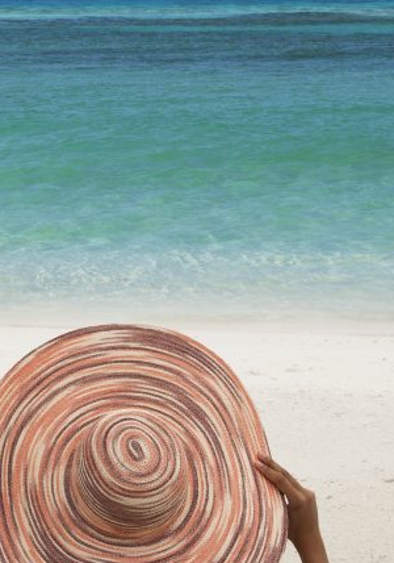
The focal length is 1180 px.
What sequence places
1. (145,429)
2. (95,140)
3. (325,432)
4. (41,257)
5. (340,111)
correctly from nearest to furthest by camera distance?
(145,429), (325,432), (41,257), (95,140), (340,111)

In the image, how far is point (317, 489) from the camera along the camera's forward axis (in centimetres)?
343

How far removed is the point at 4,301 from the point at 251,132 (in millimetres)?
7112

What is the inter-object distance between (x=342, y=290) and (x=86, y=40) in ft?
74.8

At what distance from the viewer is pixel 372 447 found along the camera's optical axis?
374cm

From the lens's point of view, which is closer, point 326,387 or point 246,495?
point 246,495

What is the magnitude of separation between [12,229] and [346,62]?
15.2m

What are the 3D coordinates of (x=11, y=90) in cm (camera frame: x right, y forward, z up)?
(-277, 1757, 285)

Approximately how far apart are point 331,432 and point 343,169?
7.76 metres

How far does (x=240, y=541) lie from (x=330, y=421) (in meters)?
2.62

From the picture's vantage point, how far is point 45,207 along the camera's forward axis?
9636 mm

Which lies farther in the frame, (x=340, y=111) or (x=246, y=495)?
(x=340, y=111)

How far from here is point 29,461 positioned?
1.36 meters

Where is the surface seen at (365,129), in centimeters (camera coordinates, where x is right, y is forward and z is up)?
(190, 1376, 172)

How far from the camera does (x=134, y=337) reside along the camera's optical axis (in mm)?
1434

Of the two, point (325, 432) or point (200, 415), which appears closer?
point (200, 415)

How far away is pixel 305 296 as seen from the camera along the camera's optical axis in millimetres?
6932

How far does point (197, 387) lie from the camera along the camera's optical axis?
1.43m

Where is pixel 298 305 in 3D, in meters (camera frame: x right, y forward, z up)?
(0.57, 6.74, -0.14)

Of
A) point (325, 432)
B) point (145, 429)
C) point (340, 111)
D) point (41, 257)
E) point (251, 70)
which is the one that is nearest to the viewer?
point (145, 429)

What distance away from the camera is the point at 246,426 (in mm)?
1446

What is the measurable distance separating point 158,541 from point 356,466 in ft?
7.62

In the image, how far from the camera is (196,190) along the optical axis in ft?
33.9
